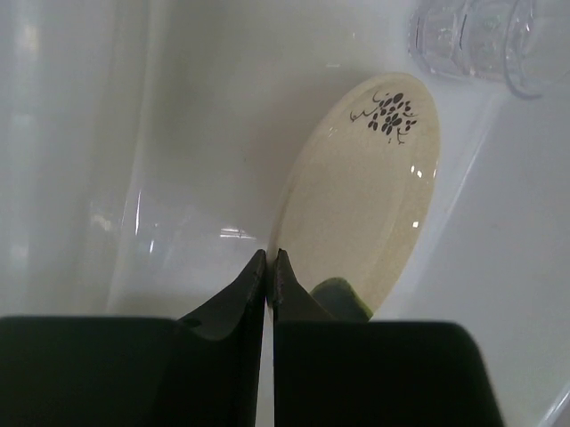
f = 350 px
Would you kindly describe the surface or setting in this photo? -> The things are in a smooth, pale basin that looks like a sink or tub.
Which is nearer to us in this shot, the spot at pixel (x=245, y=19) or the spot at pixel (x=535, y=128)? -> the spot at pixel (x=245, y=19)
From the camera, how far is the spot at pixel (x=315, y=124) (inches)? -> 8.2 inches
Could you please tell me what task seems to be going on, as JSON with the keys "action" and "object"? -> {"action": "grasping", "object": "plate"}
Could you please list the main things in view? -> Plate, clear glass, dark gripper, pale basin
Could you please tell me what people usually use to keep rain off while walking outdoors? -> An umbrella or raincoat
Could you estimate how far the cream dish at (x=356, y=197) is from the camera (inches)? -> 7.9 inches
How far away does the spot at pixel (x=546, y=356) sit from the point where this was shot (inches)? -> 9.1 inches
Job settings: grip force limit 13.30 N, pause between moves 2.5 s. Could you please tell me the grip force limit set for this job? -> The grip force limit is 13.30 N.
